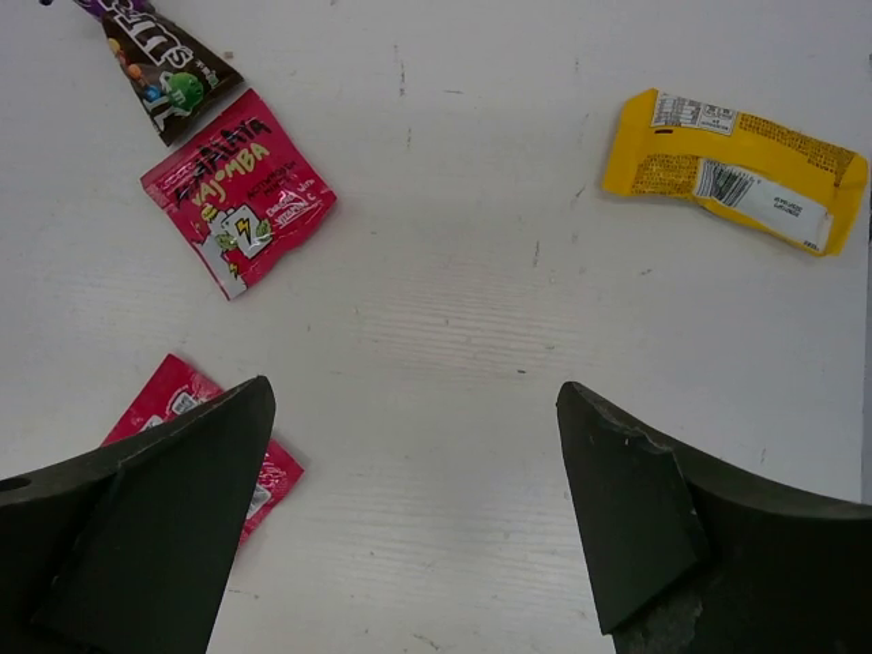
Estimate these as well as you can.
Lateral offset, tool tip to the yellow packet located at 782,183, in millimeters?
189 mm to the right
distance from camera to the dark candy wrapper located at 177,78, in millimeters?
313 mm
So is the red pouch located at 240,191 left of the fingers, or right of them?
Left
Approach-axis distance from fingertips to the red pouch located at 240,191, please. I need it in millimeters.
183 mm
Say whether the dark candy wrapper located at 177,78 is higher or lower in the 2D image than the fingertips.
Higher
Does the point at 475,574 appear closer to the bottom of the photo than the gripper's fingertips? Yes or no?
Yes
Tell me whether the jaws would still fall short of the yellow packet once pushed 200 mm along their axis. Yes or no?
No
